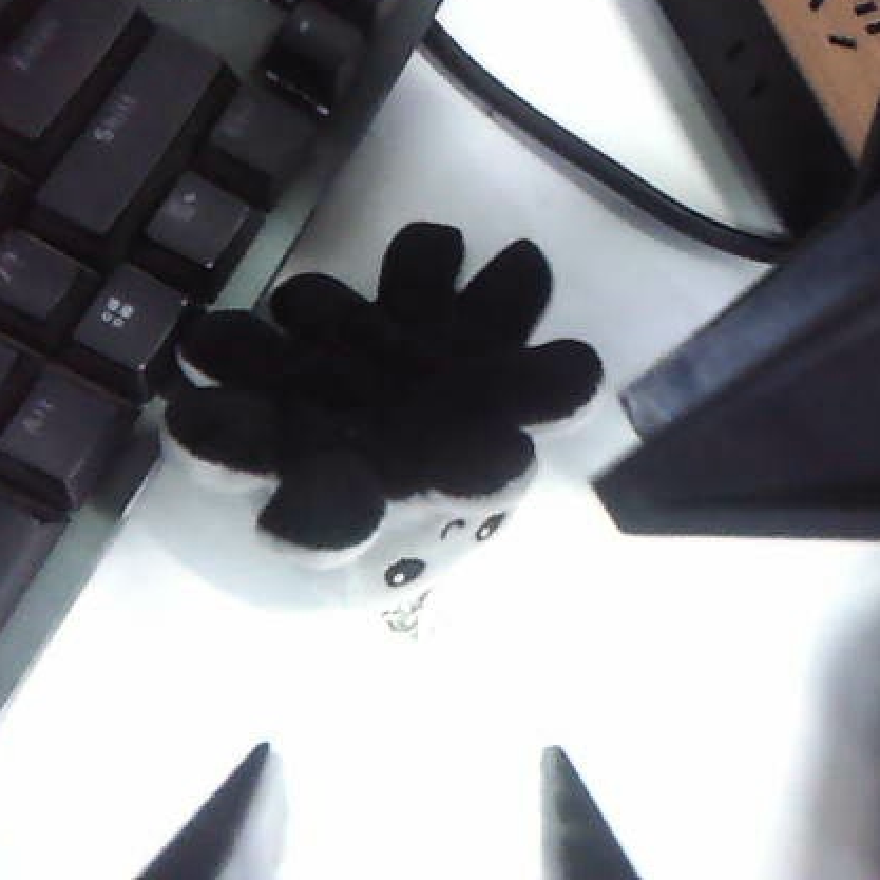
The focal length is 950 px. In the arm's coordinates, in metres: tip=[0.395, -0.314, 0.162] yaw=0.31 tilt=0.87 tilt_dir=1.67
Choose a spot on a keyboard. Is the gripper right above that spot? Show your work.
Keyboard: at (98, 83)
Spot straight below the gripper: (316, 732)
Error right in the image ≈ -0.056 m
Error up in the image ≈ 0.118 m
Image right, in the arm's axes = (cos(yaw), sin(yaw)) = (cos(0.31), sin(0.31)) = (0.952, 0.305)
Image up, in the arm's axes = (-sin(yaw), cos(yaw)) = (-0.305, 0.952)
Move = error right × image right + error up × image up = -0.056 × (0.952, 0.305) + 0.118 × (-0.305, 0.952) = (-0.089, 0.095) m
New position = tip + move = (0.395, -0.314) + (-0.089, 0.095) = (0.306, -0.219) m
Distance to move = √((-0.089)² + 0.095²) = 0.130 m
Lined up (within 0.02 m)? 0.130 ≥ 0.02, so no
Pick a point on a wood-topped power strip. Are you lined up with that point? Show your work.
Wood-topped power strip: at (807, 3)
Spot straight below the gripper: (316, 732)
Error right in the image ≈ 0.113 m
Error up in the image ≈ 0.191 m
Image right, in the arm's axes = (cos(yaw), sin(yaw)) = (cos(0.31), sin(0.31)) = (0.952, 0.305)
Image up, in the arm's axes = (-sin(yaw), cos(yaw)) = (-0.305, 0.952)
Move = error right × image right + error up × image up = 0.113 × (0.952, 0.305) + 0.191 × (-0.305, 0.952) = (0.049, 0.216) m
New position = tip + move = (0.395, -0.314) + (0.049, 0.216) = (0.444, -0.098) m
Distance to move = √(0.049² + 0.216²) = 0.221 m
Lined up (within 0.02 m)? 0.221 ≥ 0.02, so no
